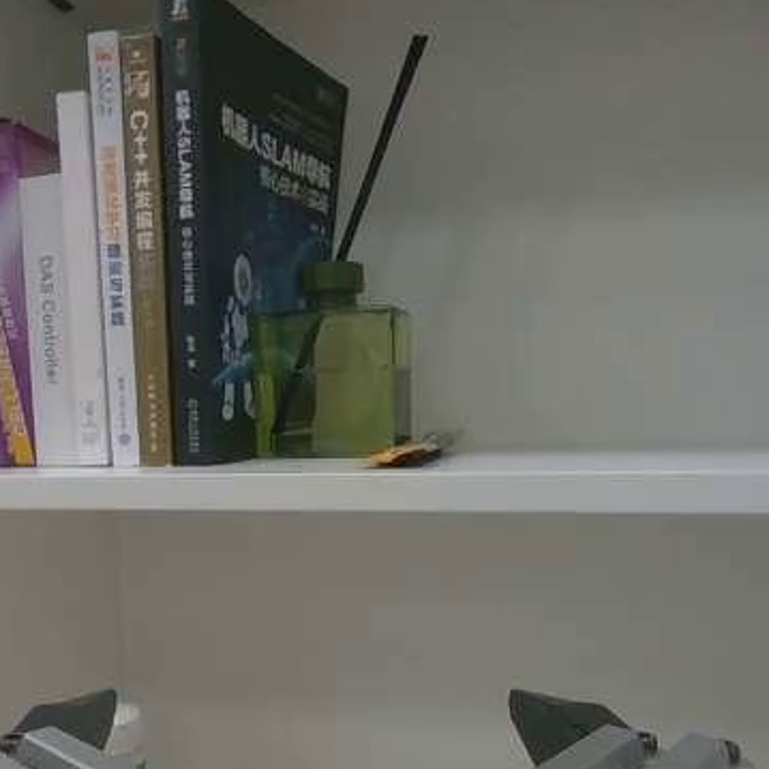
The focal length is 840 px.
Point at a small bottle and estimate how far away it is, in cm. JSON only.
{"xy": [333, 363], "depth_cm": 50.4}
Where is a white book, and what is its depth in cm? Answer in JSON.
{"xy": [76, 114], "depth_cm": 46.8}
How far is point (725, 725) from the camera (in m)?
0.587
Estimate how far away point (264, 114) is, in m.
0.511
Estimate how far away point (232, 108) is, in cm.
47.8
